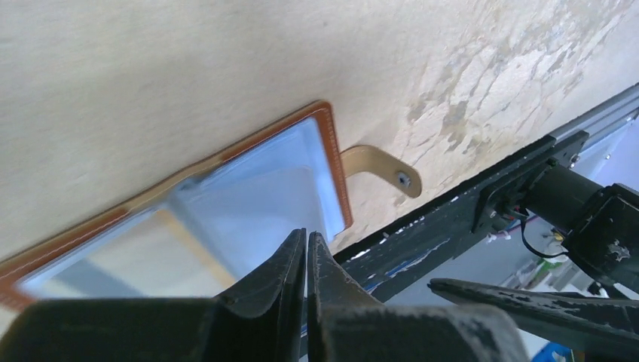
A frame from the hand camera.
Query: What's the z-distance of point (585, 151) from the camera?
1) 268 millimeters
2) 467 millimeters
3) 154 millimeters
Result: 2
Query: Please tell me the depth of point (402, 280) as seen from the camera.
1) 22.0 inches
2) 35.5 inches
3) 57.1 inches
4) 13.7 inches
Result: 4
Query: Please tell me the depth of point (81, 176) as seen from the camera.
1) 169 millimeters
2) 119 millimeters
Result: 2
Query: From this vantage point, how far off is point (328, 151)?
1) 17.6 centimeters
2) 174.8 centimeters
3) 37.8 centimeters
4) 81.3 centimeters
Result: 1
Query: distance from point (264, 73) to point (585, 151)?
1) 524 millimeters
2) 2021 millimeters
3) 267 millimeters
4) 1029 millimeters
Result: 1
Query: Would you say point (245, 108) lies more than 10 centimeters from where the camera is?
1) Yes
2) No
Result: 1
